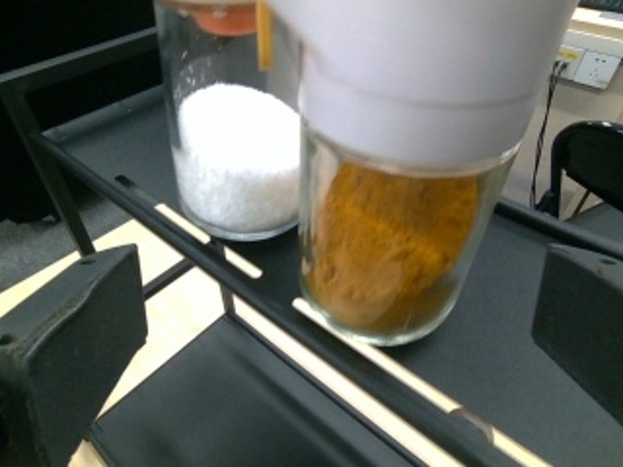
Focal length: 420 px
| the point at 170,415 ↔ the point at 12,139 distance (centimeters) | 117 |
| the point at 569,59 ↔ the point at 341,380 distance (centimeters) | 123 |
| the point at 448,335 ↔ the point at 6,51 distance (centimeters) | 132 |
